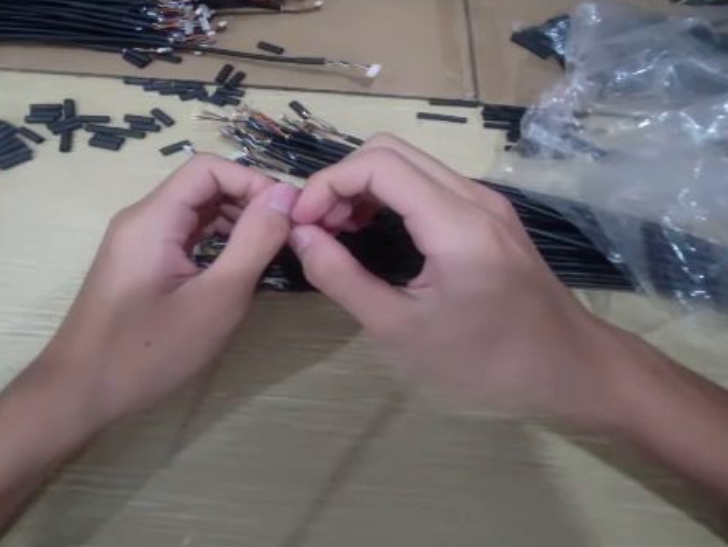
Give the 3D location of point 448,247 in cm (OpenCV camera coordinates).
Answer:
(2.8, -1.3, 18.5)

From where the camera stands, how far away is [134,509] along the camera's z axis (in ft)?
0.909

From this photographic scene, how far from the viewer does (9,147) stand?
1.002 feet

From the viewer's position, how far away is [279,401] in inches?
11.59

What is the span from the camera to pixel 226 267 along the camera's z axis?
20.0 cm

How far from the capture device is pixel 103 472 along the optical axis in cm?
28.0

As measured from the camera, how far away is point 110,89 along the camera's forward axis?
326 millimetres

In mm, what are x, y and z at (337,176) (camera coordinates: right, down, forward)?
(-10, -49, 198)

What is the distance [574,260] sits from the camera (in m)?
0.328

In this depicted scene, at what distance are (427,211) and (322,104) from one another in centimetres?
21.4

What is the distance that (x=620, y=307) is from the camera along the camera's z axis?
13.13 inches

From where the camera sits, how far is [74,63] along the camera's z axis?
32.3 centimetres

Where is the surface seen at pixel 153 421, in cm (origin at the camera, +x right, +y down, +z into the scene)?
(-10.5, 9.2, 28.4)

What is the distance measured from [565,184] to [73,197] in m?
0.315
